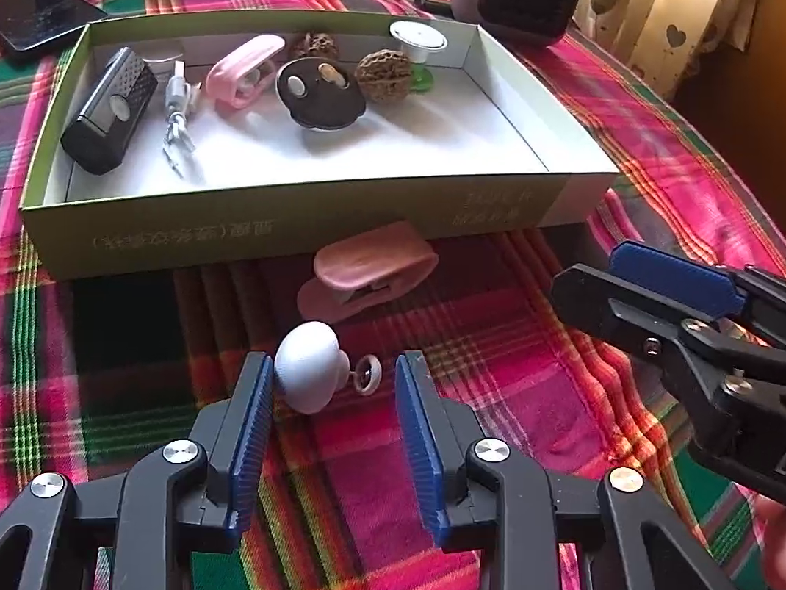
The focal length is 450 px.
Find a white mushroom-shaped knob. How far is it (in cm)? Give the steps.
Position in the image: (308, 366)
Edges: (281, 395), (337, 339)
Span in the image = sqrt((337 - 281)^2 + (395 - 339)^2) = 79 px
Physical span ≈ 2.2 cm
Depth = focal length * physical span / span in the image = 450 * 2.2 / 79 = 12.5 cm
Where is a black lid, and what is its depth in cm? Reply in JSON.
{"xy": [323, 92], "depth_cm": 20.6}
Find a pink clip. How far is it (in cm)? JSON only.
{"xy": [371, 271], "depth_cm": 13.6}
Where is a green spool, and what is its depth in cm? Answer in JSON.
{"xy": [419, 45], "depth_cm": 22.7}
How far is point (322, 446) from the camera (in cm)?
12.2
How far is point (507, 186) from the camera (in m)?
0.162
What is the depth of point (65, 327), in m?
0.130
